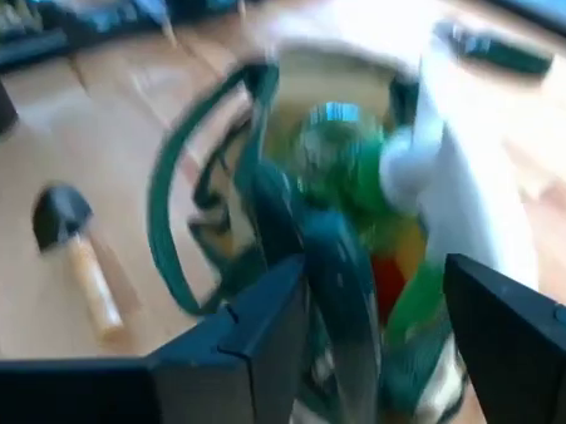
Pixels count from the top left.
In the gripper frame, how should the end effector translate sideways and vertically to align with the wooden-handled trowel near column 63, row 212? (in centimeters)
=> 23.1 centimeters left / 6.5 centimeters down.
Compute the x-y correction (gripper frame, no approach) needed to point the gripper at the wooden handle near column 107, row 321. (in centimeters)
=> 15.8 centimeters left / 10.3 centimeters down.
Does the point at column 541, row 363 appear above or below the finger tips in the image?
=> Below.
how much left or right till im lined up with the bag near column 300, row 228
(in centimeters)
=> 2.3 centimeters left.
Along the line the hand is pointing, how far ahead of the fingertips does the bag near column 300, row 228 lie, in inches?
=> 0.3 inches.
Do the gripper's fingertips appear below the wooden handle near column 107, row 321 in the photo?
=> No.
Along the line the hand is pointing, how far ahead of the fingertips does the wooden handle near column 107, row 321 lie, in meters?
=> 0.110 meters.
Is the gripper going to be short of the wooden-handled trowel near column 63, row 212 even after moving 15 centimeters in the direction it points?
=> Yes.
